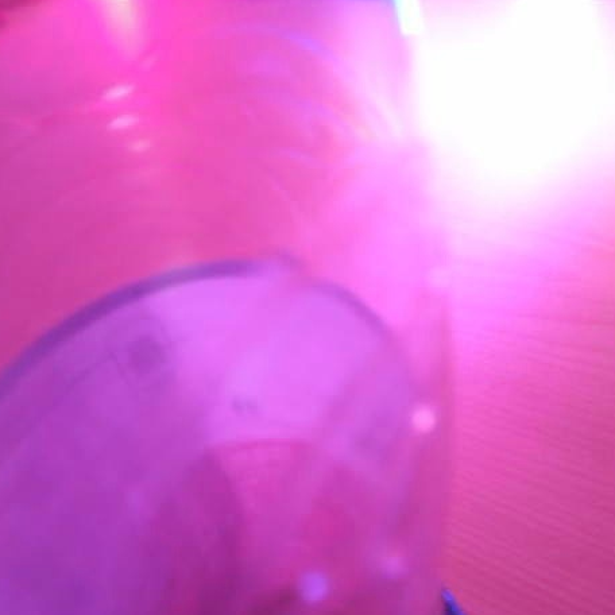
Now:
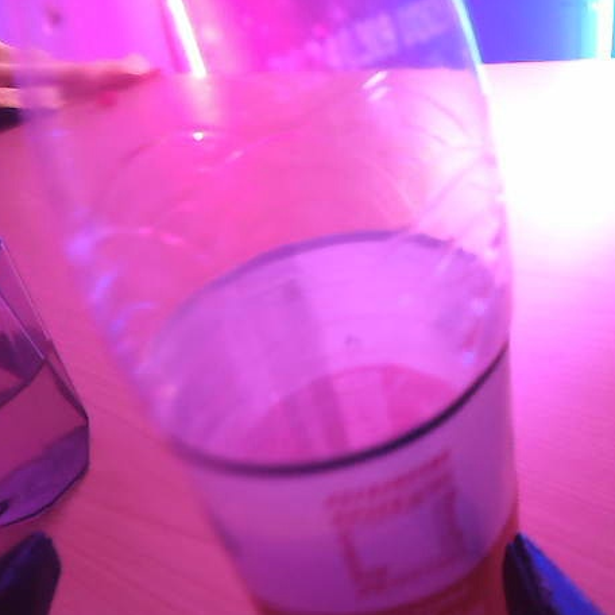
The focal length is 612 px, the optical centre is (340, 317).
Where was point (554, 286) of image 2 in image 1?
[516, 283]
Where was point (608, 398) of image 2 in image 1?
[585, 443]
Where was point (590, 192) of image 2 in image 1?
[554, 158]
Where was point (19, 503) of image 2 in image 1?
out of view
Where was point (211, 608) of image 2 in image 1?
out of view
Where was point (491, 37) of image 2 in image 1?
out of view
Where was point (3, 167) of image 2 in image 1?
out of view
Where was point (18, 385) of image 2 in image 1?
out of view
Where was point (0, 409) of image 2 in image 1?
out of view
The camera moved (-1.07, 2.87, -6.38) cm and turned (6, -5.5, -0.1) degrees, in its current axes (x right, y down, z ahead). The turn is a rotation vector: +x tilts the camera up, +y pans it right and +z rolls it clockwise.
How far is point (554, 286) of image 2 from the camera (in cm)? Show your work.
Match in image 1: (516, 283)
Lens distortion: small
Corrected for the turn = (516, 283) rotated by (-6, 5.5, 0.1) degrees = (582, 348)
Shift in y = 348 - 286 = 62 px
Pixels from centre = 348 - 317 = 31 px
Depth = (focal length · move down - pixels from centre · move ahead) / shift = (612 · 2.87 - 31 · (-6.38)) / 62 = (1756.44 - (-197.78)) / 62 = 1954.22 / 62 = 31.5 cm
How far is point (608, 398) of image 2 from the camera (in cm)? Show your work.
Match in image 1: (585, 443)
Lens distortion: small
Corrected for the turn = (585, 443) rotated by (-6, 5.5, 0.1) degrees = (664, 520)
Shift in y = 520 - 398 = 122 px
Pixels from centre = 520 - 317 = 203 px
Depth = (focal length · move down - pixels from centre · move ahead) / shift = (612 · 2.87 - 203 · (-6.38)) / 122 = (1756.44 - (-1295.14)) / 122 = 3051.58 / 122 = 25.0 cm
